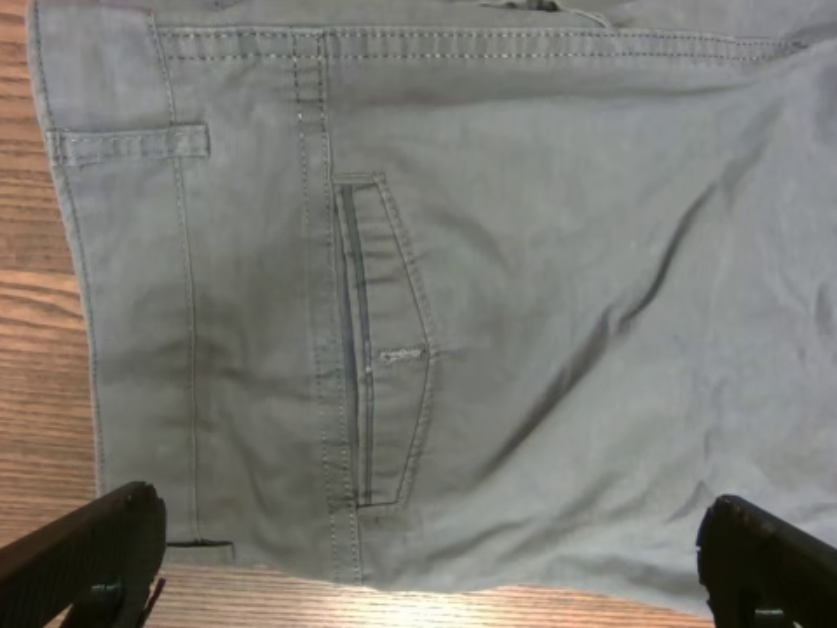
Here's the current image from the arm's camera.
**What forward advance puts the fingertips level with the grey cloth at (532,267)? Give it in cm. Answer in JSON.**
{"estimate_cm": 16.7}

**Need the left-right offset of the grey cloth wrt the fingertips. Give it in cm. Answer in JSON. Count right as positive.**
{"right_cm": 4.3}

